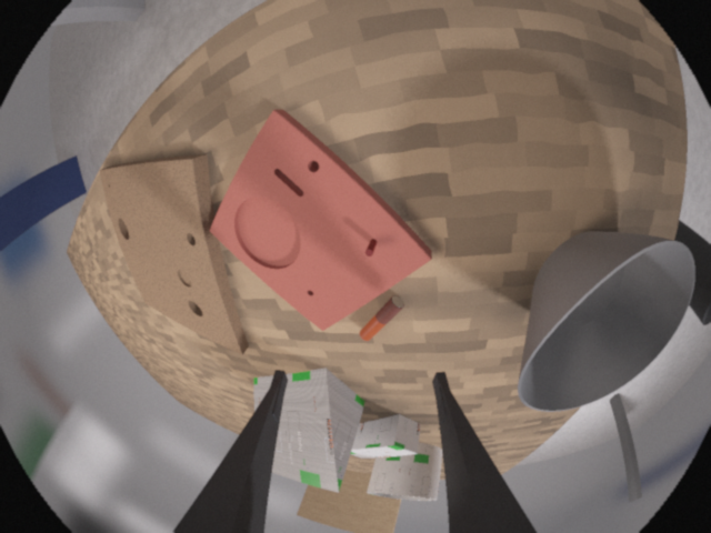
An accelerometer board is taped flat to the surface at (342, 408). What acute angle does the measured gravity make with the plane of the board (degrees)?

About 0 deg.

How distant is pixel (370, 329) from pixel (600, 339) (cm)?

About 18.1 centimetres.

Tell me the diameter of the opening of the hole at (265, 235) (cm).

About 5.1 centimetres.

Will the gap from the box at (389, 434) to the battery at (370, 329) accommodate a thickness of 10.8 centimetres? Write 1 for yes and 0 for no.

1

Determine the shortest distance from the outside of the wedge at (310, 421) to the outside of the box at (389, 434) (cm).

About 4.8 centimetres.

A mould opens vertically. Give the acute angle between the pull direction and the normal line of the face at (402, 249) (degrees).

About 0 deg.

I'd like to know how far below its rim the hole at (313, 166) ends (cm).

About 0.7 centimetres.

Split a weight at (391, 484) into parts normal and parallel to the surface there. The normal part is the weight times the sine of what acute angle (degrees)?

About 0 deg.

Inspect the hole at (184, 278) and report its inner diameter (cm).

About 2.1 centimetres.

